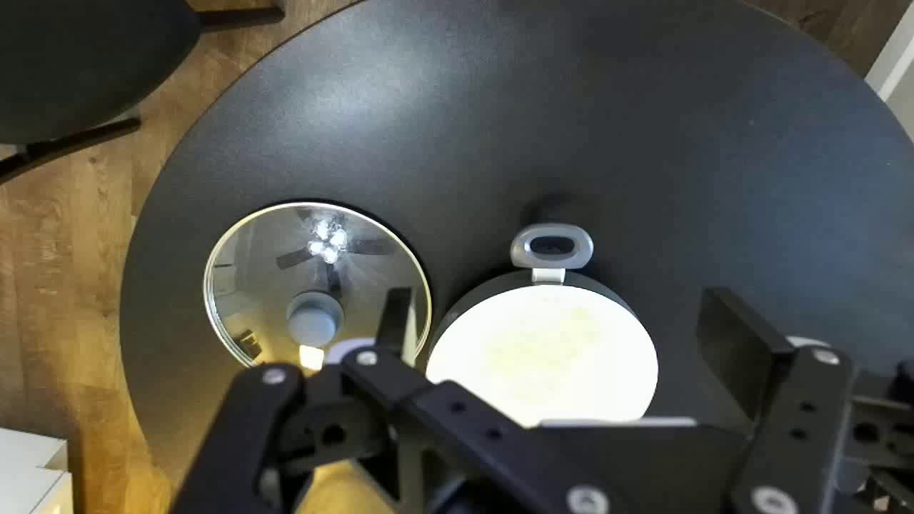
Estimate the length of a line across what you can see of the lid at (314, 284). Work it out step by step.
Physical span ~ 26.0 cm
Edge pixels: (204, 296), (423, 273)
Span in the image = sqrt((423 - 204)**2 + (296 - 273)**2) = 220 px
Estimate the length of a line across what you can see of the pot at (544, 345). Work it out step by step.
Physical span ~ 23.7 cm
Edge pixels: (474, 288), (657, 377)
Span in the image = sqrt((657 - 474)**2 + (377 - 288)**2) = 203 px
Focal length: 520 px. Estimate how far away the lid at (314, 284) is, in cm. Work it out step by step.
Depth = focal length * physical span / span in the image = 520 * 26.0 / 220 = 61.5 cm
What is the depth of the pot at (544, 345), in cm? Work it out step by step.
Depth = focal length * physical span / span in the image = 520 * 23.7 / 203 = 60.7 cm
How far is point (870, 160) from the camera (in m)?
0.548
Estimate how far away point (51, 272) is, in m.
1.406
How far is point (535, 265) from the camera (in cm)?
54.7
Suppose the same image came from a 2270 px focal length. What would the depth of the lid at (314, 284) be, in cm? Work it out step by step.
Depth = focal length * physical span / span in the image = 2270 * 26.0 / 220 = 268.3 cm
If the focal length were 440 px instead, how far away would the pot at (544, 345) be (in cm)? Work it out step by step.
Depth = focal length * physical span / span in the image = 440 * 23.7 / 203 = 51.4 cm
